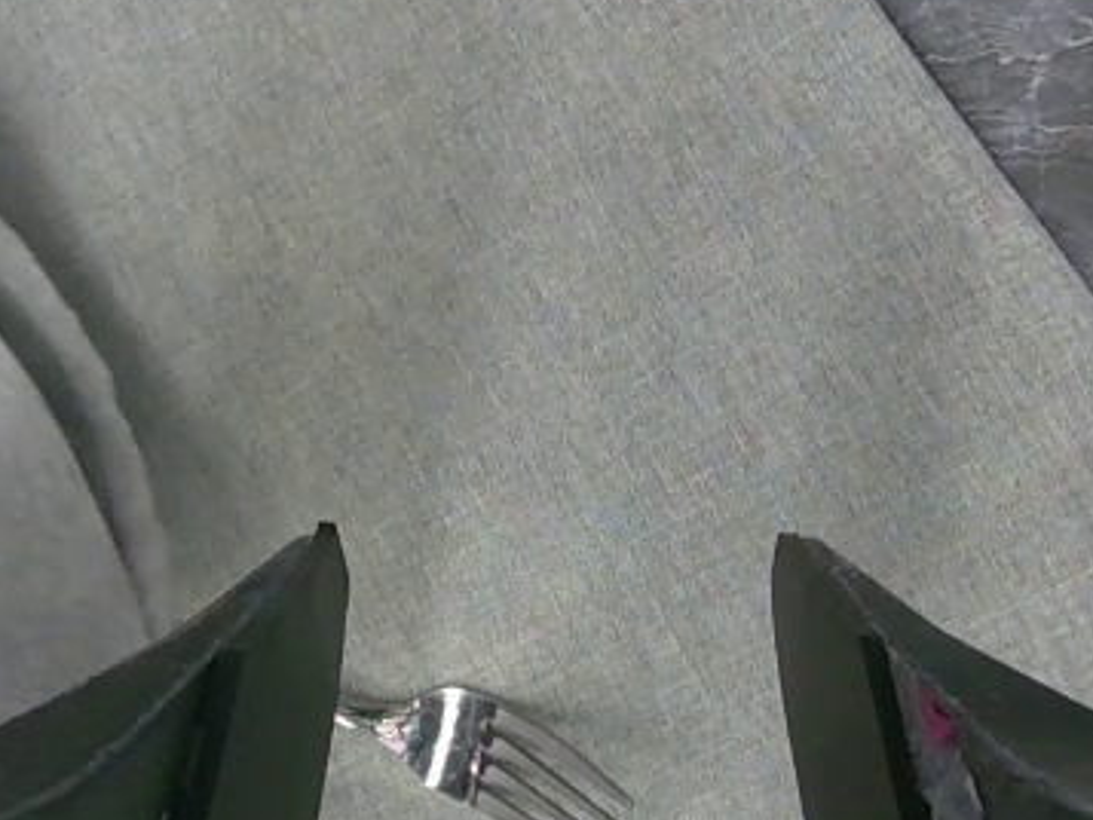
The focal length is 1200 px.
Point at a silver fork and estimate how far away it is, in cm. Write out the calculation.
Location: (460, 738)
Opposite edges: (469, 803), (517, 715)
Size in the image = √((517 − 469)² + (803 − 715)²) = 100 px
True size ≈ 2.5 cm
Distance = focal length × true size / size in the image = 1200 × 2.5 / 100 = 30.0 cm
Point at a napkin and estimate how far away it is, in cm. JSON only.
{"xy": [427, 157], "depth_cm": 29.0}
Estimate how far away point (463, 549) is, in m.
0.288
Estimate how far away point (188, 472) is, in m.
0.307
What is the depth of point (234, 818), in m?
0.100
